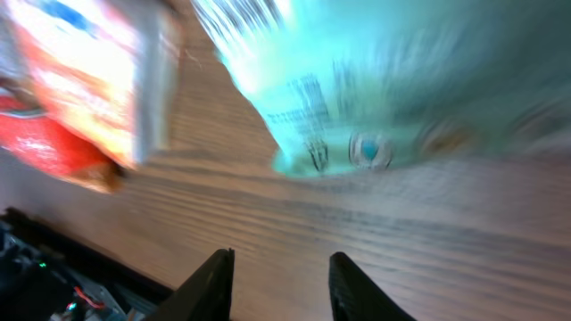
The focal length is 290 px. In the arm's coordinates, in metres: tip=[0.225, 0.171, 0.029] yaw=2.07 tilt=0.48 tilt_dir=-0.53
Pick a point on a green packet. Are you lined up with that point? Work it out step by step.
Green packet: at (389, 83)
Going straight down, the gripper lands at: (321, 188)
Gap right in the image ≈ 0.017 m
Gap up in the image ≈ 0.050 m
Image right, in the arm's axes = (cos(yaw), sin(yaw)) = (cos(2.07), sin(2.07)) = (-0.479, 0.878)
Image up, in the arm's axes = (-sin(yaw), cos(yaw)) = (-0.878, -0.479)
Move = gap right × image right + gap up × image up = 0.017 × (-0.479, 0.878) + 0.050 × (-0.878, -0.479) = (-0.052, -0.009) m
Goal = tip + move = (0.225, 0.171) + (-0.052, -0.009) = (0.173, 0.162) m
Distance to move = √((-0.052)² + (-0.009)²) = 0.053 m
Lined up (within 0.02 m)? 0.053 ≥ 0.02, so no
